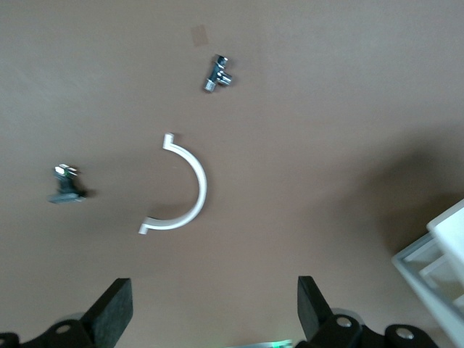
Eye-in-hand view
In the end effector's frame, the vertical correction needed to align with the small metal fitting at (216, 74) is 8.0 inches up.
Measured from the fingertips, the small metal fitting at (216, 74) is 14.7 inches away.
